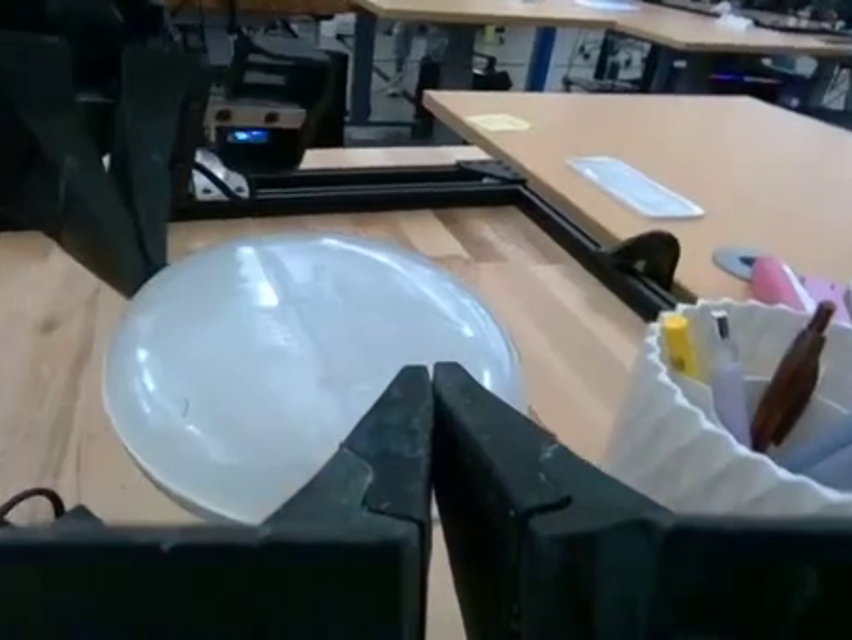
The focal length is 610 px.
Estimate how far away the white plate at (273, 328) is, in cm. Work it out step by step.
Actual size ≈ 9.1 cm
Edge pixels: (118, 432), (466, 288)
Size in the image = √((466 − 118)² + (432 − 288)²) = 377 px
Distance = focal length × actual size ÷ size in the image = 610 × 9.1 ÷ 377 = 14.7 cm
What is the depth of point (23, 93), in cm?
16.6
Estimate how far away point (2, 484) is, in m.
0.297
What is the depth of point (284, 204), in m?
0.567
